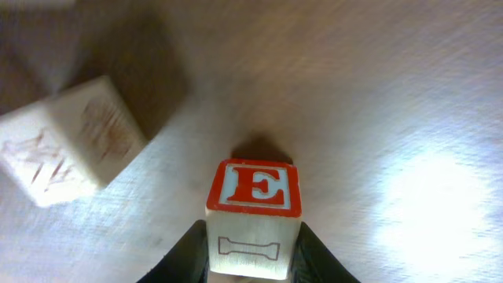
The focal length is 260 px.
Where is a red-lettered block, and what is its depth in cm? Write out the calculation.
Position in the image: (254, 211)
Endpoints: (207, 213), (300, 223)
Span in the image = sqrt((300 - 207)^2 + (223 - 213)^2) = 94 px
Actual span ≈ 2.8 cm
Depth = focal length * actual span / span in the image = 260 * 2.8 / 94 = 7.7 cm
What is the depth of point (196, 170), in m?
0.112
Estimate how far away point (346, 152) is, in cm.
9.8
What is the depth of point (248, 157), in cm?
10.5
